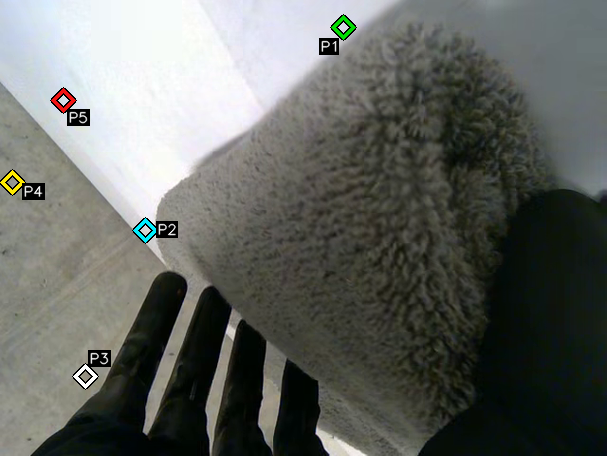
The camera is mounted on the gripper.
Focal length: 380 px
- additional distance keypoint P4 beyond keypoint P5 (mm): 192
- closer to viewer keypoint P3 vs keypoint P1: keypoint P1
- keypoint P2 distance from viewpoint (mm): 555
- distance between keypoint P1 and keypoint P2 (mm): 519
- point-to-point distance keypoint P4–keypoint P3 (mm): 319
